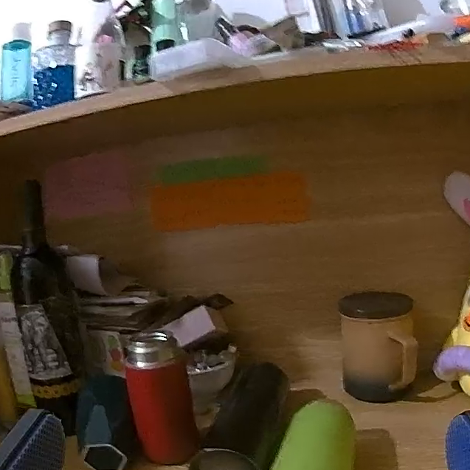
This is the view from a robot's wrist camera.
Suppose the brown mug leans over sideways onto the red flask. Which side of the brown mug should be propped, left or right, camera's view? Left.
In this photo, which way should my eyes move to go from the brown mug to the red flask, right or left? Left.
